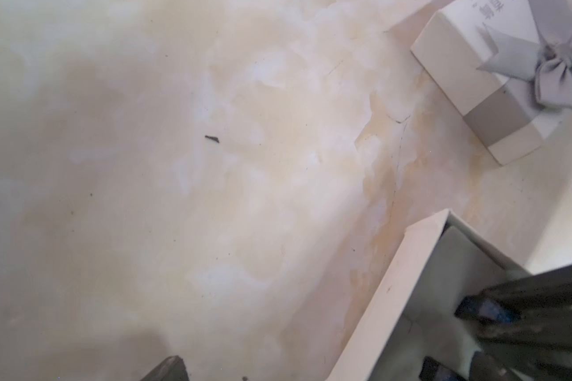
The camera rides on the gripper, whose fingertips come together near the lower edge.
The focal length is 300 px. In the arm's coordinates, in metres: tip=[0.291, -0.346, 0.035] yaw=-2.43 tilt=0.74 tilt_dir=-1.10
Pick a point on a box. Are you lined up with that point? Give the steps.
Box: pixel (383, 302)
Spot straight below the gripper: (313, 357)
Offset right in the picture ≈ 0.025 m
Offset up in the picture ≈ 0.020 m
Picture right, in the arm's axes = (cos(yaw), sin(yaw)) = (cos(-2.43), sin(-2.43)) = (-0.757, -0.653)
Picture up, in the arm's axes = (-sin(yaw), cos(yaw)) = (0.653, -0.757)
Move = offset right × picture right + offset up × picture up = 0.025 × (-0.757, -0.653) + 0.020 × (0.653, -0.757) = (-0.006, -0.031) m
New position = tip + move = (0.291, -0.346) + (-0.006, -0.031) = (0.285, -0.377) m
Length of the move = √((-0.006)² + (-0.031)²) = 0.032 m
Lined up (within 0.02 m)? 0.032 ≥ 0.02, so no
